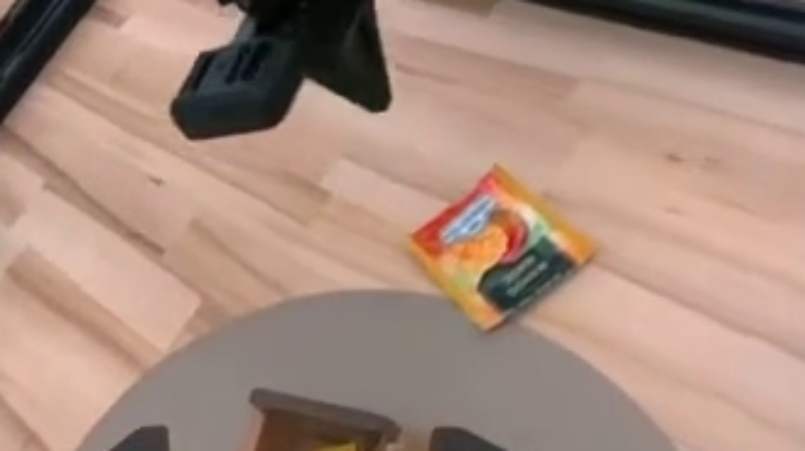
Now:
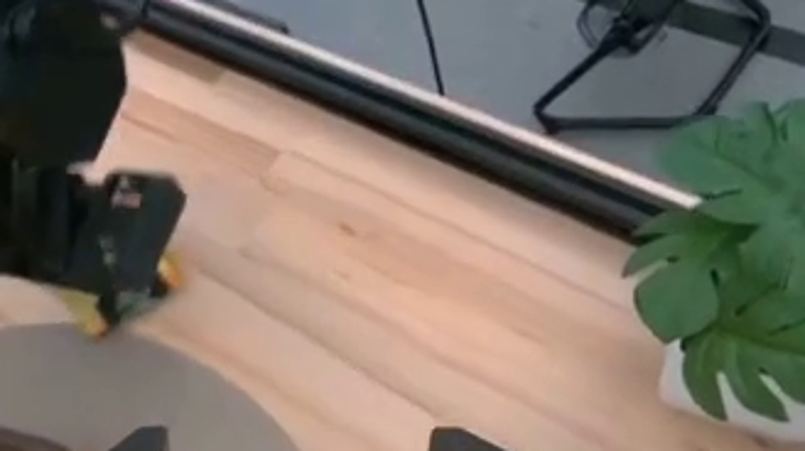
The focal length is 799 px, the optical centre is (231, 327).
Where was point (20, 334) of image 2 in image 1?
[307, 304]
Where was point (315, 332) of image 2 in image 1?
[649, 278]
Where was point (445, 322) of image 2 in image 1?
out of view
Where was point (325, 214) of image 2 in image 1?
[645, 143]
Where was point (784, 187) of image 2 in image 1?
out of view
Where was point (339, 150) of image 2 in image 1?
[655, 67]
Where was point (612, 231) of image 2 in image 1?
out of view
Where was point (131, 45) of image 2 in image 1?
out of view
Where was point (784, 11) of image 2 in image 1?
out of view
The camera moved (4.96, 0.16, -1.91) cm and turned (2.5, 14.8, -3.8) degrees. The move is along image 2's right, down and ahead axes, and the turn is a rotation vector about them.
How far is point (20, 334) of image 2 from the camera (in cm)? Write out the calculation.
Same point in image 1: (307, 304)
Lens distortion: small
With the camera's turn undone = (307, 304) rotated by (-2.5, -14.8, 3.8) degrees = (100, 337)
Shift in x = 100 − 20 = 80 px
Pixels from centre = 100 − 231 = -131 px
Depth = (focal length × move right − pixels from centre × move ahead) / shift = (799 × 4.96 − (-131) × (-1.91)) / 80 = (3963.04 − 250.21) / 80 = 3712.83 / 80 = 46.4 cm
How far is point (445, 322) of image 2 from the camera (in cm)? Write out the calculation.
Same point in image 1: out of view, so can't triangulate
Estimated depth ≈ 40.4 cm
